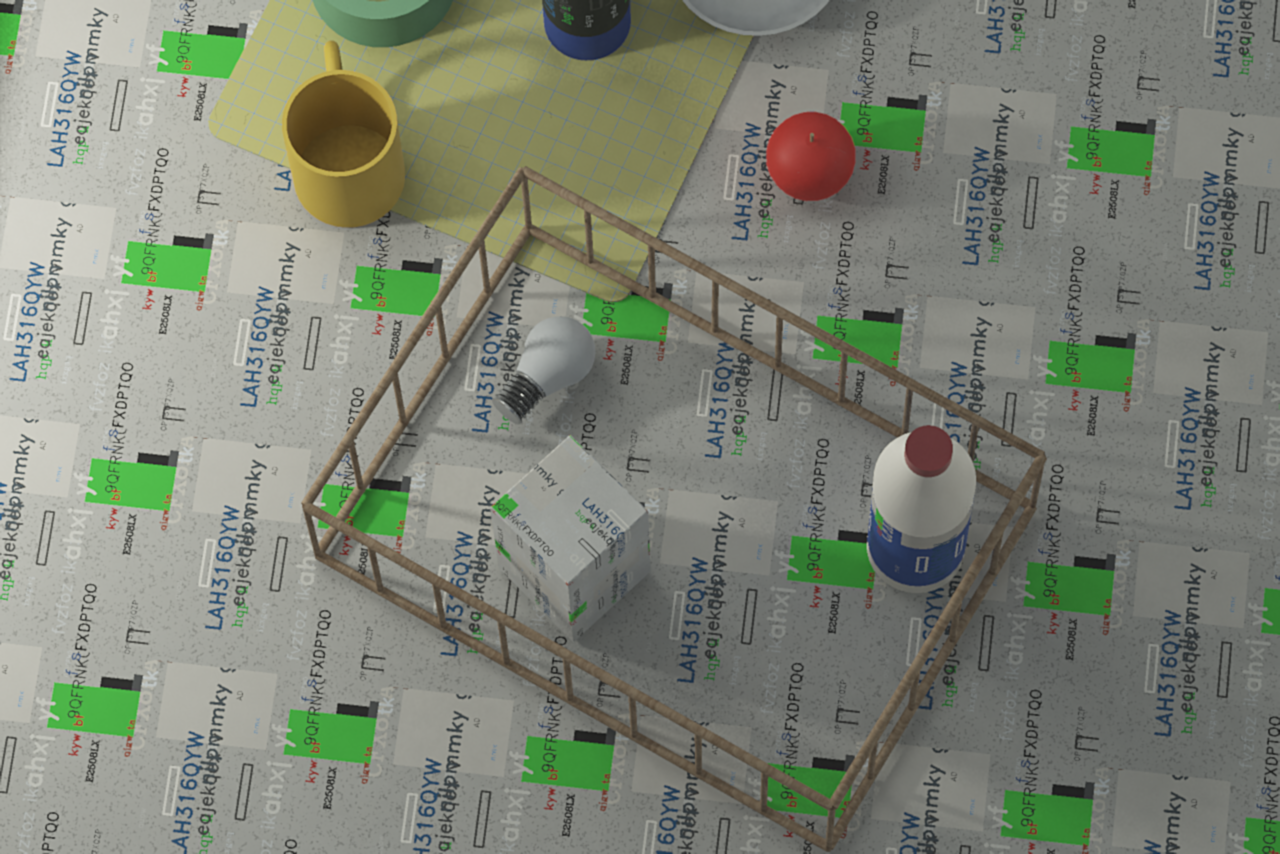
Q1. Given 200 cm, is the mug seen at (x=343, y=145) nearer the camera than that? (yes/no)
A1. no

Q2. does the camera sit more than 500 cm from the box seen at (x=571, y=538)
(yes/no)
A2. no

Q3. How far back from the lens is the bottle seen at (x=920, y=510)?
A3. 302 cm.

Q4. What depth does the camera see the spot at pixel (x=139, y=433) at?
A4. 321 cm.

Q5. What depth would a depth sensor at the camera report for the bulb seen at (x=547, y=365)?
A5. It's 317 cm away.

